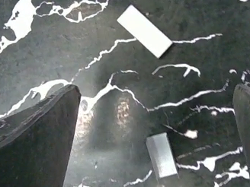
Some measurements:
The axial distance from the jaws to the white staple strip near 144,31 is 0.040m.
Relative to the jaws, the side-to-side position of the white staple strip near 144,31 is 0.007m to the left.
